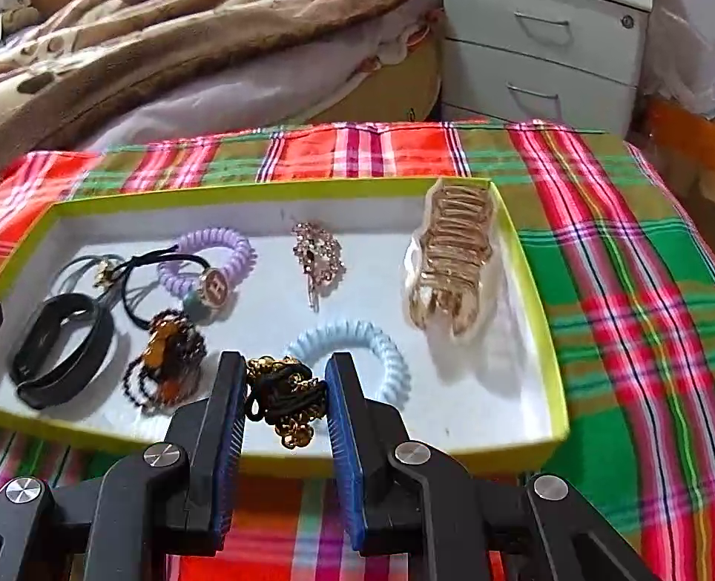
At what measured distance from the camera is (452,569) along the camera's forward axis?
5.5 centimetres

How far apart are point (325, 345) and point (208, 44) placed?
1.669 feet

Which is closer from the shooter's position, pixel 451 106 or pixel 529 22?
pixel 529 22

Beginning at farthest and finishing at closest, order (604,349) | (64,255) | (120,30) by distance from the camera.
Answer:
(120,30) → (64,255) → (604,349)

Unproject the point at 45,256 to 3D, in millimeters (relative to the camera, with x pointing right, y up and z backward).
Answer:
(-196, 19, -240)

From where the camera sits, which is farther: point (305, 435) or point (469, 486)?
point (305, 435)

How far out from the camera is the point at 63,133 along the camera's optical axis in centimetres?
42.6

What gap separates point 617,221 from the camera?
256 mm

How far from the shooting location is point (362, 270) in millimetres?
238

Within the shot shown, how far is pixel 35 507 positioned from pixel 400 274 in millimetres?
200

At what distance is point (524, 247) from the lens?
251 millimetres

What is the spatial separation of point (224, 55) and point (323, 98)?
178 millimetres

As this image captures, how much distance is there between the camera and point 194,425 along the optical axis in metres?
0.088

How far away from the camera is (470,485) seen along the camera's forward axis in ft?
0.238

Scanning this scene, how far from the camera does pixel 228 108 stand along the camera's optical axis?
1.707ft

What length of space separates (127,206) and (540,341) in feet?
0.779

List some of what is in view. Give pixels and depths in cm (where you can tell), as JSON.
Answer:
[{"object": "grey nightstand", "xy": [544, 44], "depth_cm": 66.9}, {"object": "black-and-gold hair tie", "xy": [285, 400]}, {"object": "pale blue coil tie", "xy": [385, 348]}, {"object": "sparkly clip", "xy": [319, 255], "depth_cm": 24.3}, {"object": "yellow-green tray", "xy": [555, 392], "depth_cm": 15.3}, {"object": "black band", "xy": [59, 348]}]

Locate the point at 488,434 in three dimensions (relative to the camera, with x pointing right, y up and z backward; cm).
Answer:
(5.5, -5.8, -17.5)
